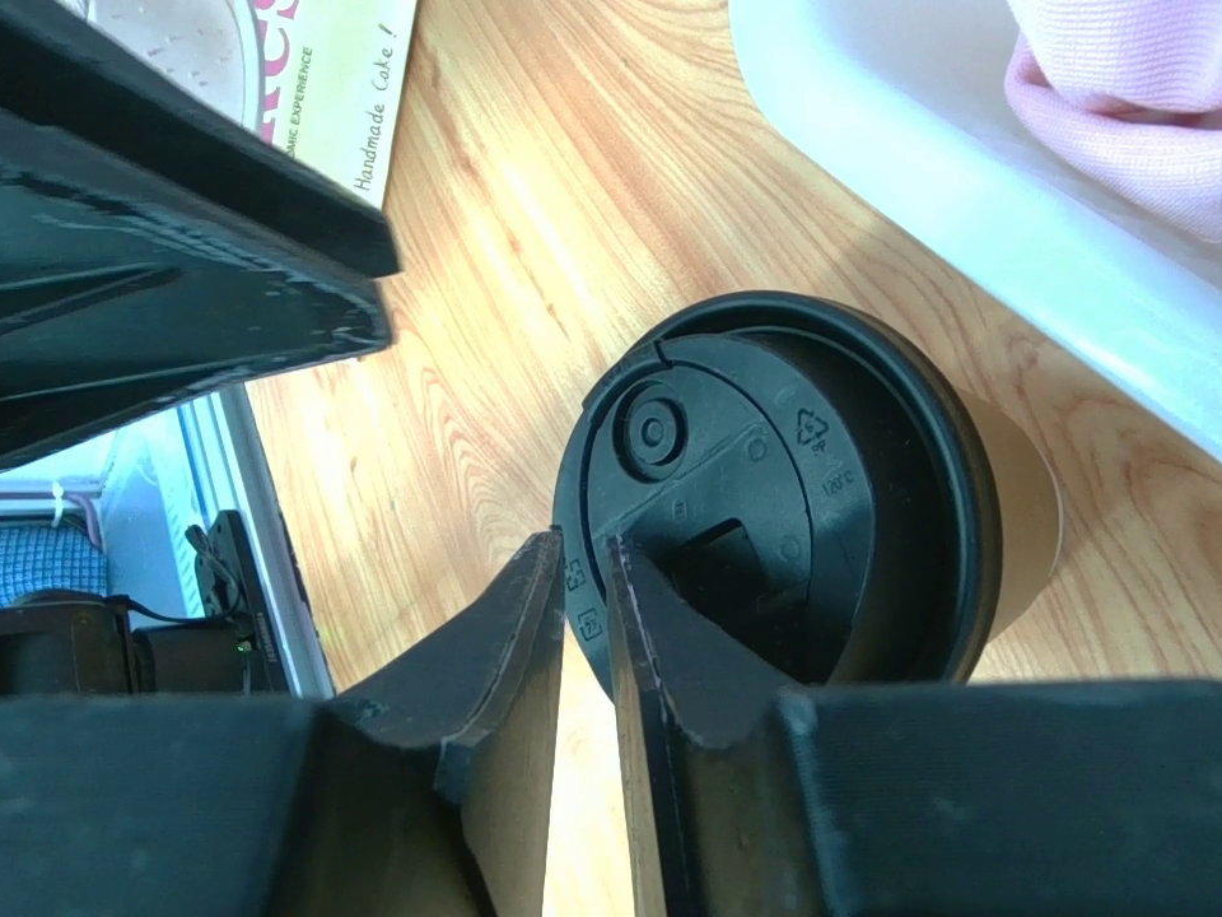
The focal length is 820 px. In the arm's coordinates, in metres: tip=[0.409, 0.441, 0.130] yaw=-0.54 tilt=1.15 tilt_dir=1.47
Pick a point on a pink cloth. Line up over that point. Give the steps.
Pink cloth: pixel (1220, 103)
Going straight down, the gripper lands at: (615, 549)
Gap right in the image ≈ 0.094 m
Gap up in the image ≈ 0.053 m
Image right, in the arm's axes = (cos(yaw), sin(yaw)) = (cos(-0.54), sin(-0.54)) = (0.858, -0.514)
Image up, in the arm's axes = (-sin(yaw), cos(yaw)) = (0.514, 0.858)
Move = gap right * image right + gap up * image up = 0.094 * (0.858, -0.514) + 0.053 * (0.514, 0.858) = (0.108, -0.003) m
New position = tip + move = (0.409, 0.441) + (0.108, -0.003) = (0.517, 0.438) m
Length of the move = sqrt(0.108^2 + (-0.003)^2) = 0.108 m
Lined up before the move (within 0.02 m)? 0.108 >= 0.02, so no
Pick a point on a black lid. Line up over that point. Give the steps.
Black lid: pixel (778, 454)
Going straight down, the gripper lands at: (615, 549)
Gap right in the image ≈ 0.037 m
Gap up in the image ≈ 0.015 m
Image right, in the arm's axes = (cos(yaw), sin(yaw)) = (cos(-0.54), sin(-0.54)) = (0.858, -0.514)
Image up, in the arm's axes = (-sin(yaw), cos(yaw)) = (0.514, 0.858)
Move = gap right * image right + gap up * image up = 0.037 * (0.858, -0.514) + 0.015 * (0.514, 0.858) = (0.039, -0.006) m
New position = tip + move = (0.409, 0.441) + (0.039, -0.006) = (0.448, 0.435) m
Length of the move = sqrt(0.039^2 + (-0.006)^2) = 0.039 m
Lined up before the move (within 0.02 m)? 0.039 >= 0.02, so no
